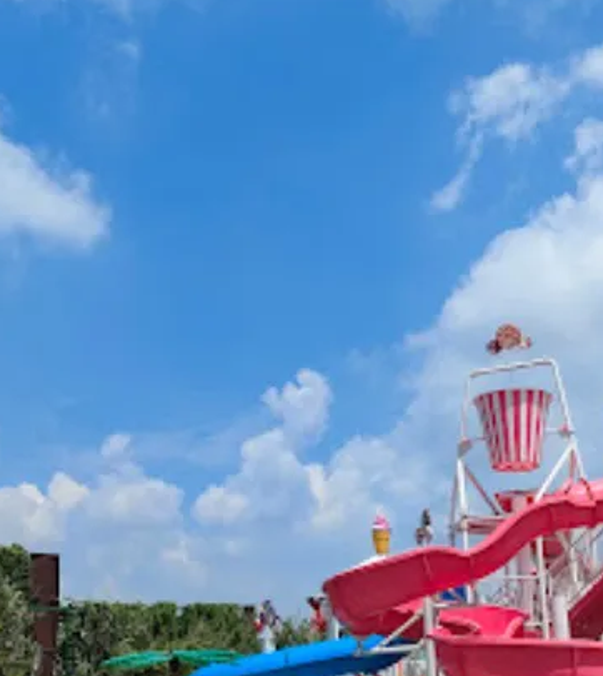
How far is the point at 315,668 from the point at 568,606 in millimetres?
4727

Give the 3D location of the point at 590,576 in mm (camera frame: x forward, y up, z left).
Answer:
(25987, -4474, -5402)

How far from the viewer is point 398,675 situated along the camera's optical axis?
28.4 m

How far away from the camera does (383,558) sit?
23.9m

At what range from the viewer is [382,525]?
94.5ft

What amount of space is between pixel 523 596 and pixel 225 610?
1069 centimetres

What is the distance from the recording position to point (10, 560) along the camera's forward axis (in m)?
26.2

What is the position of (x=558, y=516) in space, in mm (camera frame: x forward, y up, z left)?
(24043, -3106, -4457)

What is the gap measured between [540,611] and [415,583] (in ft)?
12.6

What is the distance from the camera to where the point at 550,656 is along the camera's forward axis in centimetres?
2150

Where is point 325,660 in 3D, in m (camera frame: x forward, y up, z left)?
(24.12, -5.62, -0.42)

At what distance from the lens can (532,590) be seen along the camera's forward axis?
1060 inches

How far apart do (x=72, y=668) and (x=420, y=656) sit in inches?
296

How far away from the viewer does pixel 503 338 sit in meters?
29.0

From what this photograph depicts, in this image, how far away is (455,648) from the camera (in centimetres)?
2183

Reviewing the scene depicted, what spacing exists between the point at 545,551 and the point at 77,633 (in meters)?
10.1

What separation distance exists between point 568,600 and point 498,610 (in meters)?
1.27

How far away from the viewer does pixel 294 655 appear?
24427 mm
